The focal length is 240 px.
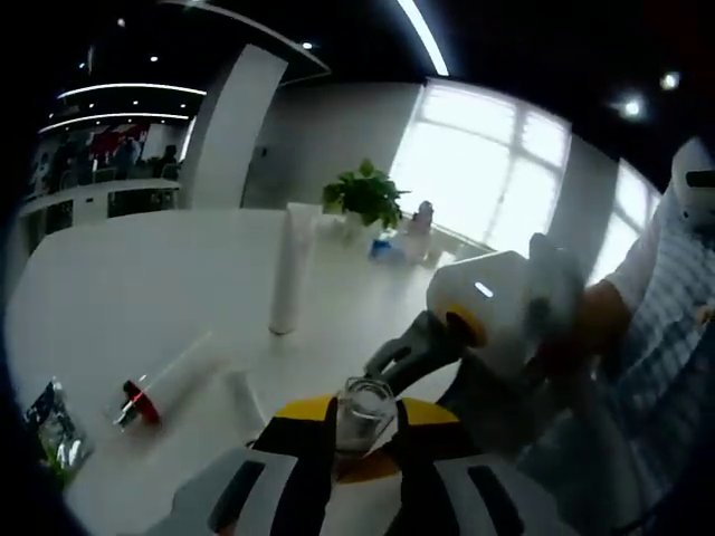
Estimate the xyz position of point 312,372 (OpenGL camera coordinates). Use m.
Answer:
(-0.071, -0.103, -0.278)

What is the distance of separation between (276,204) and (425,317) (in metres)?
3.143

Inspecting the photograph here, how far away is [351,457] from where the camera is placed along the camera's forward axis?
125 mm

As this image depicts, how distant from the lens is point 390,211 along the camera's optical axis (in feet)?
3.375

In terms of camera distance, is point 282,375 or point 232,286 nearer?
point 282,375

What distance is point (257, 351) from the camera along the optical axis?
0.275 metres

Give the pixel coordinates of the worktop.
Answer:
(134,268)

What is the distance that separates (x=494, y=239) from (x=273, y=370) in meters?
2.230

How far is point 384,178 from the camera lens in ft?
3.277

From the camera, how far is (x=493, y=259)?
4.19 inches

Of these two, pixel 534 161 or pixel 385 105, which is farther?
pixel 385 105

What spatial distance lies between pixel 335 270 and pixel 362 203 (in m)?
0.474

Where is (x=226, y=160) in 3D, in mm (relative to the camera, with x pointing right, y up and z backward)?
(-1563, 1425, -1946)

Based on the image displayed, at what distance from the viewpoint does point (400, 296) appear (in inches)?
23.56

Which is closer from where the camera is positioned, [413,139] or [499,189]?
[499,189]

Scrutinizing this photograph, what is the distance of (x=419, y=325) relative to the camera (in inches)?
6.67

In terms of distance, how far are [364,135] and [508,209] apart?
1.682 metres

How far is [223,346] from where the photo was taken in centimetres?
25.7
